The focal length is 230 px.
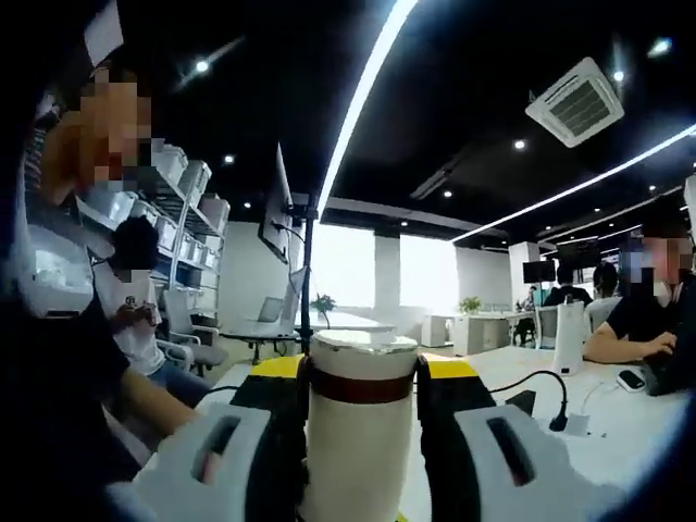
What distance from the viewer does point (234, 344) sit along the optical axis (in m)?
3.406

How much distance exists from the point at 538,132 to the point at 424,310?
4.306m

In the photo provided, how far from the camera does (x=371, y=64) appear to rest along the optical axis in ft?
4.156

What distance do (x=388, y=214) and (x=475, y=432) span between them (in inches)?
185.62

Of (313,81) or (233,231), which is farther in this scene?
(233,231)

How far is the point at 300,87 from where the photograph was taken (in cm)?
184.9

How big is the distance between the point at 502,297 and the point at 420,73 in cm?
605.7

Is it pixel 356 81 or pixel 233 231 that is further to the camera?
pixel 233 231

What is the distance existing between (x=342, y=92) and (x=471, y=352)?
4028 mm

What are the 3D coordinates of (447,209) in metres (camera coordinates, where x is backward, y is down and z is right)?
(-4.538, -0.908, 1.810)

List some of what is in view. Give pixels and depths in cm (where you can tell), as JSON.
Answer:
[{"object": "white bottle", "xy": [566, 337]}, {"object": "cabled plug", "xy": [562, 417]}, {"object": "table", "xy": [620, 440]}, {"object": "white cup lid", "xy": [364, 343], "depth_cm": 10.2}]

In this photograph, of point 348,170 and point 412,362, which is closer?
point 412,362

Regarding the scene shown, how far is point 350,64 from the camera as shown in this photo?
62.64 inches

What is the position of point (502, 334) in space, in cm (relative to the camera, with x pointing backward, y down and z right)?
(-317.1, 138.9, 239.6)

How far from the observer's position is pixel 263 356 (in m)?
2.853

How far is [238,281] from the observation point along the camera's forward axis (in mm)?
4114

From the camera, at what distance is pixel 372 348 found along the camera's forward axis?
0.096 metres

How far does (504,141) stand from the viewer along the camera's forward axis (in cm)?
230.5
